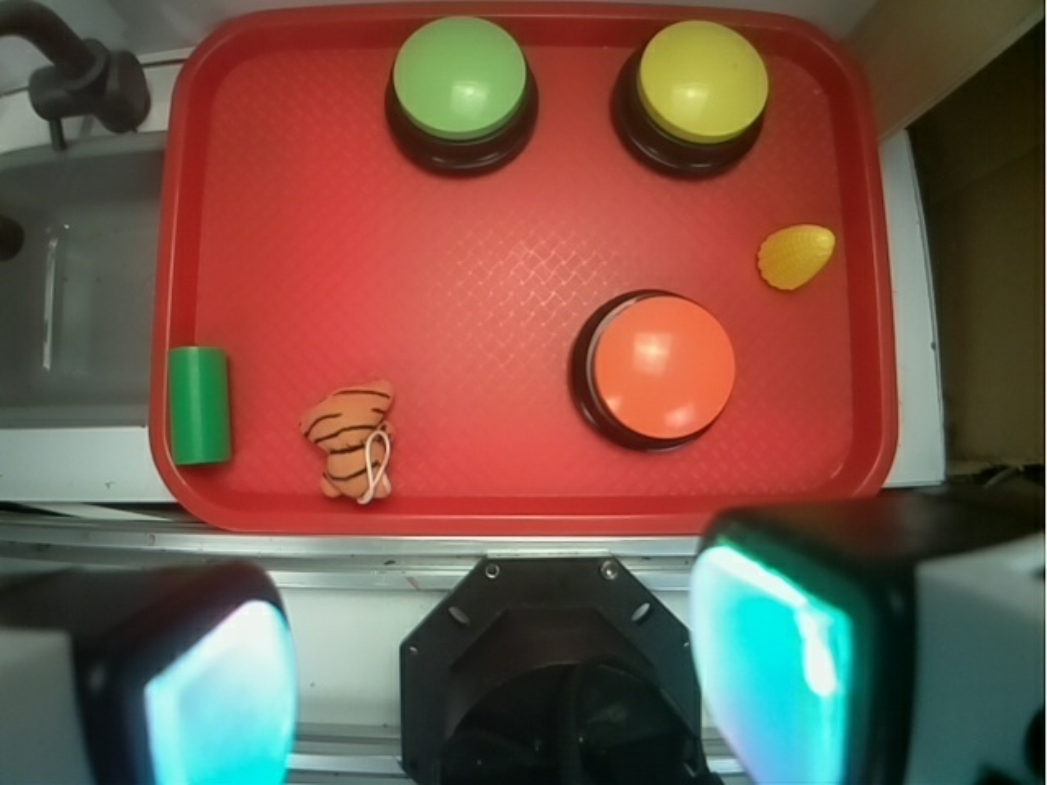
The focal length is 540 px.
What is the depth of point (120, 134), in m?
0.309
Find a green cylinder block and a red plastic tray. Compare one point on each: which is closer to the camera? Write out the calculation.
Green cylinder block: at (202, 404), depth ≈ 27.5 cm
Red plastic tray: at (491, 211), depth ≈ 30.5 cm
Compare the depths: 27.5 < 30.5
Closer: green cylinder block
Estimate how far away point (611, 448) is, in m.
0.296
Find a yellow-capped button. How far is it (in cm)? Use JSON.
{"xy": [702, 79], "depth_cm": 27.0}
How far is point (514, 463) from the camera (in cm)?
29.5
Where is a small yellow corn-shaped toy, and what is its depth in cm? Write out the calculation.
Position in the image: (795, 257)
Edge pixels: (766, 282), (821, 226)
Span in pixels = √((821 − 766)² + (282 − 226)²) = 78 px
True span ≈ 4.0 cm
Distance from the camera = focal length × true span ÷ span in pixels = 540 × 4.0 ÷ 78 = 27.7 cm
